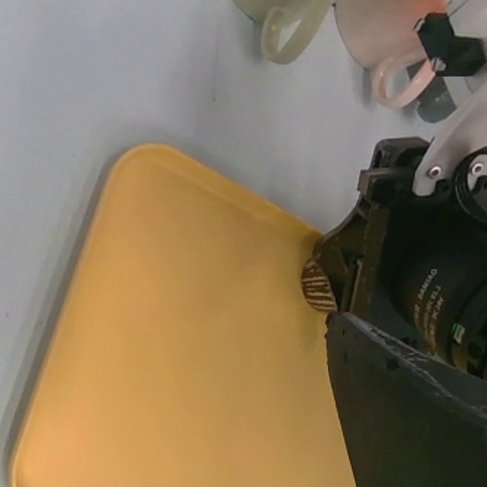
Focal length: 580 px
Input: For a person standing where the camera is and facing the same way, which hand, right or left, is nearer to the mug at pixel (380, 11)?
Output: right
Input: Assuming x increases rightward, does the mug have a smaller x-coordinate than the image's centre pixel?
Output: no
